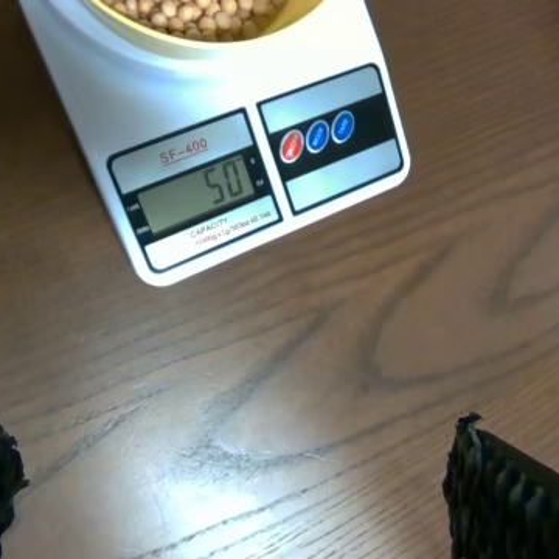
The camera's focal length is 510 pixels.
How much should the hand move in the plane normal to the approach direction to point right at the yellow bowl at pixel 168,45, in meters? left by 0.024, up by 0.068
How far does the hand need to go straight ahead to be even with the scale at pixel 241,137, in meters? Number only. 0.164
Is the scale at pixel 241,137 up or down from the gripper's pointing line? up
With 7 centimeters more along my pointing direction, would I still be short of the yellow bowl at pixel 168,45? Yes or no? Yes.
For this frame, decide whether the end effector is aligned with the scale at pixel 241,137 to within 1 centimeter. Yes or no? No.
